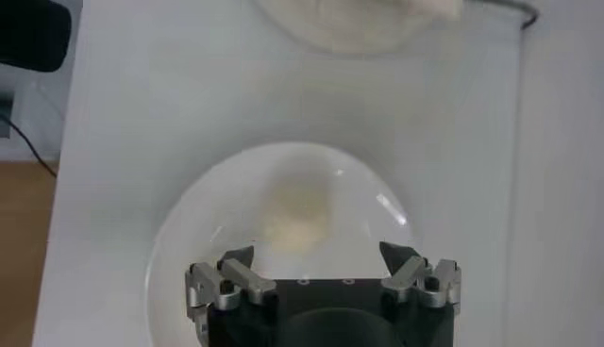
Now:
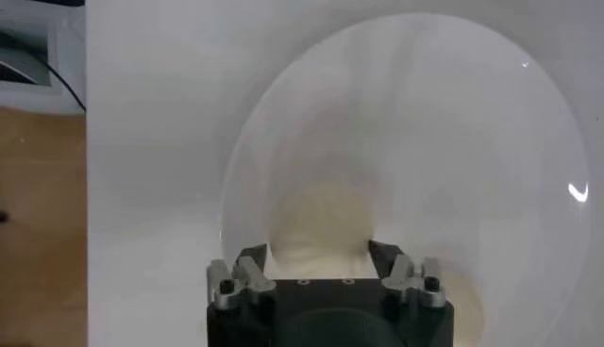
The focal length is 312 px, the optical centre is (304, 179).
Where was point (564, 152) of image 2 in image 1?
[399, 233]
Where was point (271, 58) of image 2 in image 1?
[195, 164]
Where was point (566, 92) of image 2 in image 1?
[405, 190]
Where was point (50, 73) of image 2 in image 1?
[11, 127]
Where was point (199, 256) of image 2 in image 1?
[129, 304]
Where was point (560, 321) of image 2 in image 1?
out of view
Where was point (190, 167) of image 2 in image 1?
[129, 238]
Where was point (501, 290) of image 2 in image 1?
hidden
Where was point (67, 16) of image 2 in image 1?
[37, 80]
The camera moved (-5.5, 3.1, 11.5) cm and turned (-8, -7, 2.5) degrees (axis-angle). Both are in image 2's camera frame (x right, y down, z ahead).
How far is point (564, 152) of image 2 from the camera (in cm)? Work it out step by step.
Match in image 1: (399, 233)
Lens distortion: small
Without the rotation = (399, 233) rotated by (8, 7, -2.5) degrees = (442, 185)
Shift in x = 442 − 564 = -122 px
Pixels from centre = 442 − 304 = 138 px
Depth = (focal length × move right − pixels from centre × move ahead) ÷ shift = (312 × (-5.5) − 138 × 11.5) ÷ (-122) = (-1716 − 1587) ÷ (-122) = -3303 ÷ (-122) = 27.1 cm
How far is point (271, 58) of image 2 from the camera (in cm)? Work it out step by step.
Match in image 1: (195, 164)
Lens distortion: small
Without the rotation = (195, 164) rotated by (8, 7, -2.5) degrees = (233, 125)
Shift in y = 125 − 58 = 67 px
Pixels from centre = 125 − 179 = -54 px
Depth = (focal length × move down − pixels from centre × move ahead) ÷ shift = (312 × 3.1 − (-54) × 11.5) ÷ 67 = (967.2 − (-621)) ÷ 67 = 1588.2 ÷ 67 = 23.7 cm
